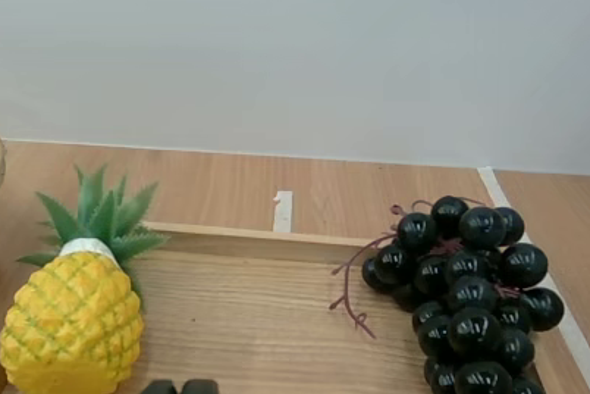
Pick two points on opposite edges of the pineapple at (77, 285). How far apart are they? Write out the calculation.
True span ≈ 4.8 cm
Edges: (32, 273), (140, 302)
Apparent span = √((140 − 32)² + (302 − 273)²) = 112 px
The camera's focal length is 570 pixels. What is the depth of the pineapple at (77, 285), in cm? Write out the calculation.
Depth = focal length × true span / apparent span = 570 × 4.8 / 112 = 24.4 cm
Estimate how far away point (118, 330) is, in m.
0.237
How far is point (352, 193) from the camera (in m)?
0.435
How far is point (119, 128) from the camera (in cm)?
48.3
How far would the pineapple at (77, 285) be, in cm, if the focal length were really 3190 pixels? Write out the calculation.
Depth = focal length × true span / apparent span = 3190 × 4.8 / 112 = 136.7 cm
